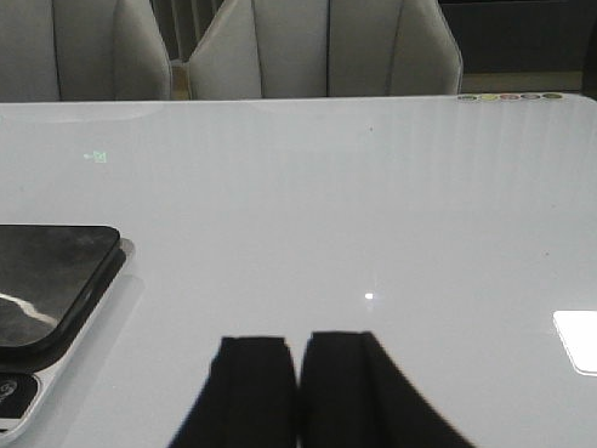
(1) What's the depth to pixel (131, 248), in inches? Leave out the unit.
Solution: 19.2
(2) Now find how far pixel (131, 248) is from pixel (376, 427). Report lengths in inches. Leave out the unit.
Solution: 16.8
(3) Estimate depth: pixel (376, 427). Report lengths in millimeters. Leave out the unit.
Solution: 88
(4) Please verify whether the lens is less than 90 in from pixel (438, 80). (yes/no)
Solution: Yes
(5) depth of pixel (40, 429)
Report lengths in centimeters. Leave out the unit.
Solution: 33.4
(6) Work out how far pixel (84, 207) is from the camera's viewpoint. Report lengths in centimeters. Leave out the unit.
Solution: 58.0
